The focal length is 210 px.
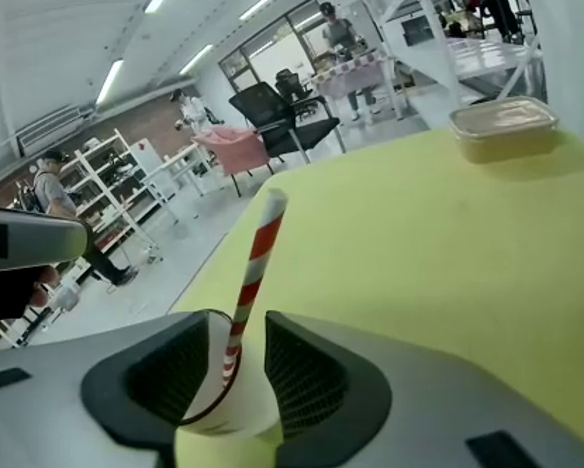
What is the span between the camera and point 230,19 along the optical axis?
2.980 meters

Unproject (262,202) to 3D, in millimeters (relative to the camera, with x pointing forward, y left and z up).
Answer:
(455, 63, 69)

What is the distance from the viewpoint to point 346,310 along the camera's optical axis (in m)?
0.208

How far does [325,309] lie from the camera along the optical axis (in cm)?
21.9

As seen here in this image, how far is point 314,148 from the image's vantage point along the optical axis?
256.7 centimetres

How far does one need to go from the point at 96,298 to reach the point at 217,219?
192.9 cm

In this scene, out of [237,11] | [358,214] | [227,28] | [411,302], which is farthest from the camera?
[227,28]

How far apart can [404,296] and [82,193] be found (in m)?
4.784

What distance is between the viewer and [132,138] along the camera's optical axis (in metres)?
3.534

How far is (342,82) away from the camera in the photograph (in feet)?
6.582

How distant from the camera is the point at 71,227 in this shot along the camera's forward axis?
0.083m

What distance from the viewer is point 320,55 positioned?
4.128 metres

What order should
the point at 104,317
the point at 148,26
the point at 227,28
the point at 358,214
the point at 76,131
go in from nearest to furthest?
the point at 358,214 < the point at 104,317 < the point at 148,26 < the point at 76,131 < the point at 227,28

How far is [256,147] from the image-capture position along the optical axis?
6.468 feet

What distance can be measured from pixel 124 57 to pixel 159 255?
3306mm

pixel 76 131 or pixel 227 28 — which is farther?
pixel 227 28

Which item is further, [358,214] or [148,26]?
[148,26]

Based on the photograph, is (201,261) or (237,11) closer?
(201,261)

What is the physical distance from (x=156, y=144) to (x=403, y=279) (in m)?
5.401

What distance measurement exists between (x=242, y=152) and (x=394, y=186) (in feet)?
6.509

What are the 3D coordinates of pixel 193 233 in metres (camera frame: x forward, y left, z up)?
(2.197, 1.094, -0.009)

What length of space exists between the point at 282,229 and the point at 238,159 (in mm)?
1972

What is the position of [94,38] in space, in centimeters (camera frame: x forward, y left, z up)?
(128.8, 246.8, 262.0)
